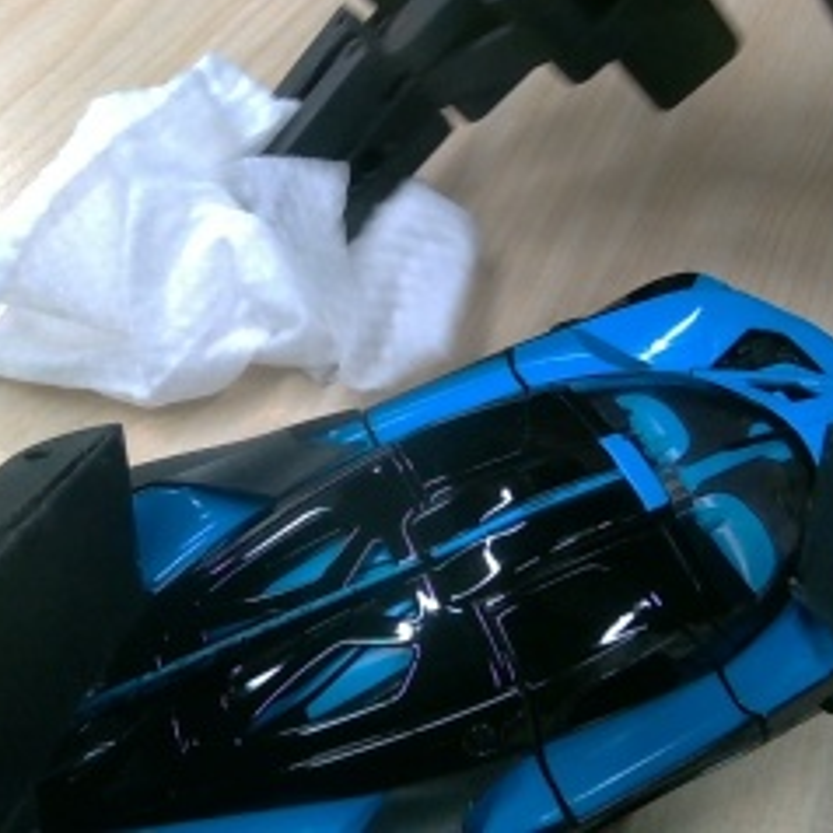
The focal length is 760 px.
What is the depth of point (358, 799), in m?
0.083
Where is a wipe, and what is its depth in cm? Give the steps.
Position in the image: (166, 271)
Edges: (204, 393), (221, 61)
Span in the image = √((221 - 204)² + (393 - 61)²) = 332 px
Actual span ≈ 6.1 cm
Depth = focal length × actual span / span in the image = 760 × 6.1 / 332 = 14.0 cm
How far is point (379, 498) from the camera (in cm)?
9.7
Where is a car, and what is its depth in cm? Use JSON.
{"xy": [474, 631], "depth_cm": 8.7}
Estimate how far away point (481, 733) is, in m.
0.084
